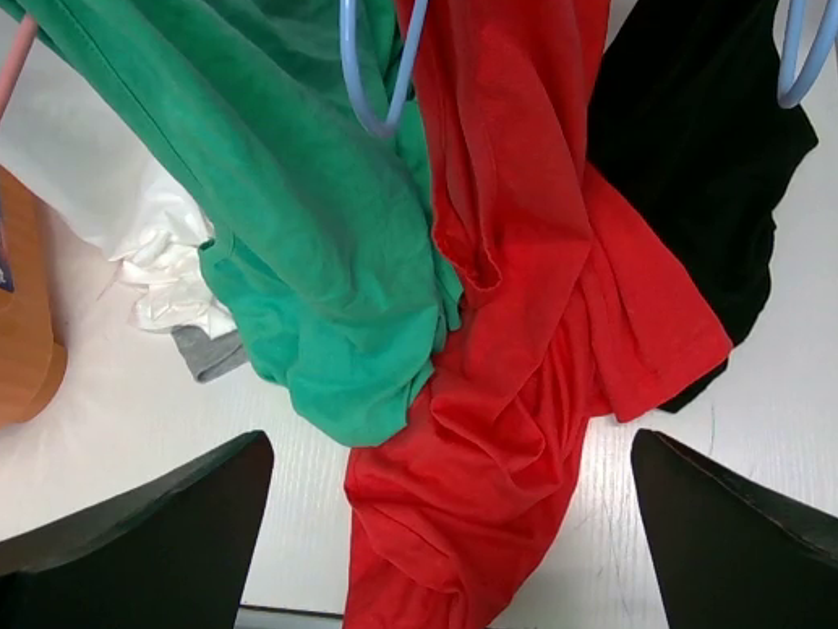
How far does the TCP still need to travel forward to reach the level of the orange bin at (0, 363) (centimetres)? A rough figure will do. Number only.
19
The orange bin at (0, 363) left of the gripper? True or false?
true
